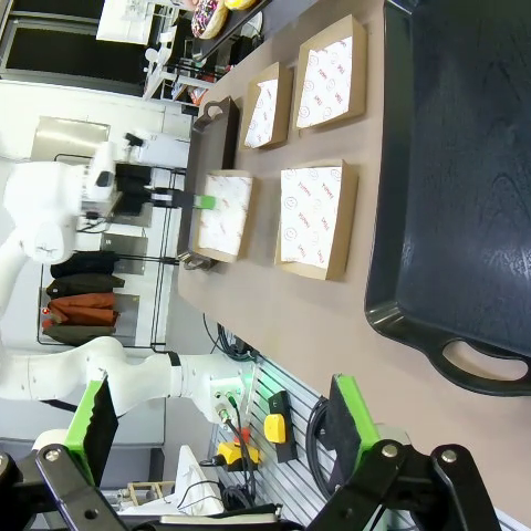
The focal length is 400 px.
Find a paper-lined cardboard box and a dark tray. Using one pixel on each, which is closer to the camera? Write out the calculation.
Paper-lined cardboard box: at (336, 210), depth ≈ 45.6 cm
Dark tray: at (467, 268), depth ≈ 29.5 cm
Comparison: 29.5 < 45.6
Answer: dark tray
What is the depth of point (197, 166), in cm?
106.7
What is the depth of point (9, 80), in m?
3.656
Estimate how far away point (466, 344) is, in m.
0.289
